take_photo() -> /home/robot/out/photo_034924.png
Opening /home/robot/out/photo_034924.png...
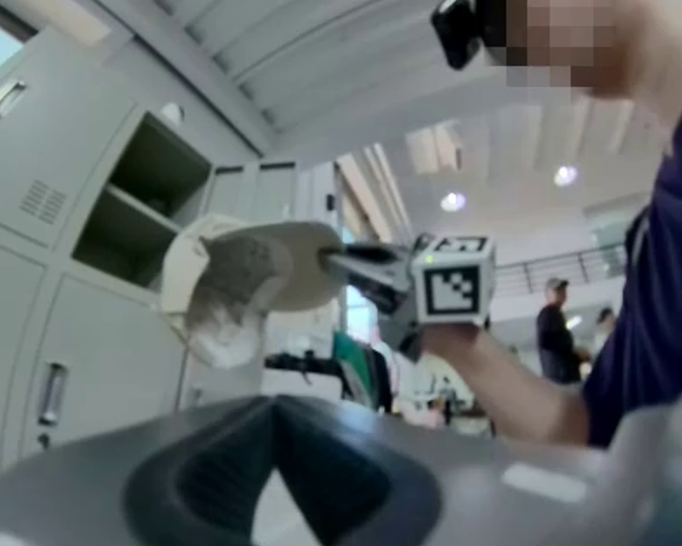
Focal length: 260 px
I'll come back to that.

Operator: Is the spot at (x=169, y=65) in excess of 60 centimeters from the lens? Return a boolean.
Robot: true
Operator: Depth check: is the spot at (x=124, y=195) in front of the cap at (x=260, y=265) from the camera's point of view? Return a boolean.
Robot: false
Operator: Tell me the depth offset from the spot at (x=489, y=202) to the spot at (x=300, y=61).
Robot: -389.8 centimeters
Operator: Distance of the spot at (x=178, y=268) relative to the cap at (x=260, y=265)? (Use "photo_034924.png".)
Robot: 12.3 centimeters
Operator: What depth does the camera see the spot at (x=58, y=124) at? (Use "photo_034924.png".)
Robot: 26.4 centimeters
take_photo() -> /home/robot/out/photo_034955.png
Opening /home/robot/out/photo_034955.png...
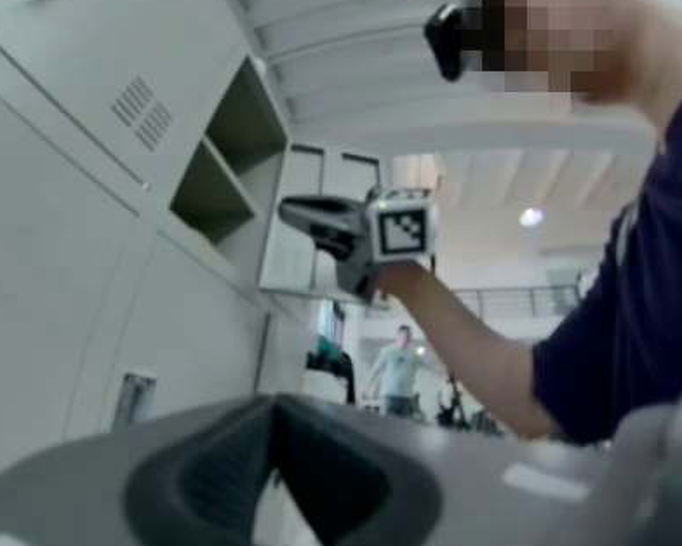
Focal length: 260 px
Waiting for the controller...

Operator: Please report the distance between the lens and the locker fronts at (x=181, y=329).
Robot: 26.1 centimeters
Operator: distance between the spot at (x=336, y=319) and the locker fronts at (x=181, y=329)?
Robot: 480.4 centimeters
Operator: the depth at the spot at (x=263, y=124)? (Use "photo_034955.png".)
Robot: 57.7 centimeters
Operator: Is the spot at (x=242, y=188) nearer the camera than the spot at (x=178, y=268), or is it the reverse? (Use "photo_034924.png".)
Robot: the spot at (x=178, y=268)
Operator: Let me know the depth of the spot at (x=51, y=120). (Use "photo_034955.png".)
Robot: 10.4 centimeters
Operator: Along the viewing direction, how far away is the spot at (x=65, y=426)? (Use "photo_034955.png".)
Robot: 11.5 centimeters
